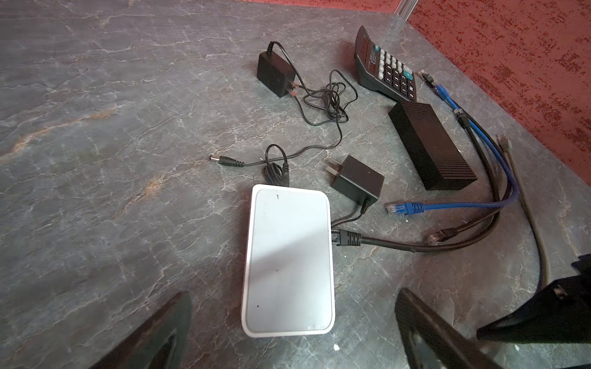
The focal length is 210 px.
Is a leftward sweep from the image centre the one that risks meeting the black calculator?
no
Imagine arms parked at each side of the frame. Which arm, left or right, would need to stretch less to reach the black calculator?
right
